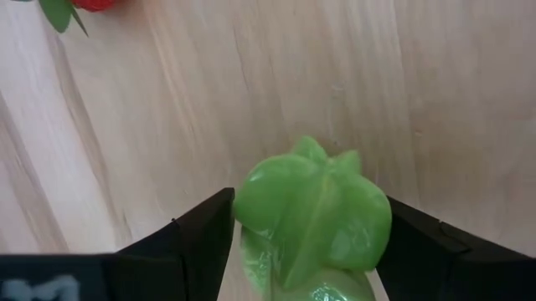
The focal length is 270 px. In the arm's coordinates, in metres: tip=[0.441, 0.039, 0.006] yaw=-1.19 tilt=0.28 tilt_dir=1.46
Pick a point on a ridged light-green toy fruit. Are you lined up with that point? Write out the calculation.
Ridged light-green toy fruit: pixel (311, 213)
Going straight down, the gripper lands at: (295, 198)
Error right in the image ≈ 0.010 m
Error up in the image ≈ 0.009 m (measured in the arm's xy plane; from this camera angle, the point appears below the landing spot)
Image right, in the arm's axes = (cos(yaw), sin(yaw)) = (cos(-1.19), sin(-1.19)) = (0.372, -0.928)
Image up, in the arm's axes = (-sin(yaw), cos(yaw)) = (0.928, 0.372)
Move = error right × image right + error up × image up = 0.010 × (0.372, -0.928) + 0.009 × (0.928, 0.372) = (0.012, -0.006) m
Goal = tip + move = (0.441, 0.039) + (0.012, -0.006) = (0.453, 0.033) m
Length of the move = √(0.012² + (-0.006)²) = 0.013 m
Lined up (within 0.02 m)? 0.013 < 0.02, so yes
